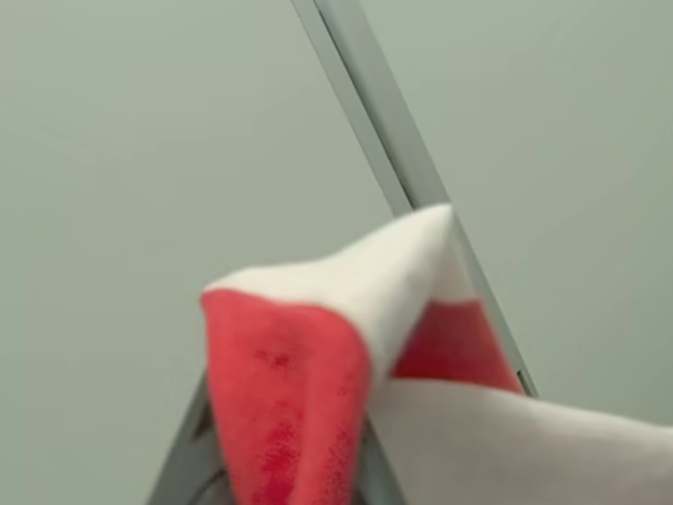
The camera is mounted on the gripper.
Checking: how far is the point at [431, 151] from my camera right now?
29.6 inches
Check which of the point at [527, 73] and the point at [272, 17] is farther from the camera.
the point at [527, 73]
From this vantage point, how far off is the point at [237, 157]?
23.9 inches
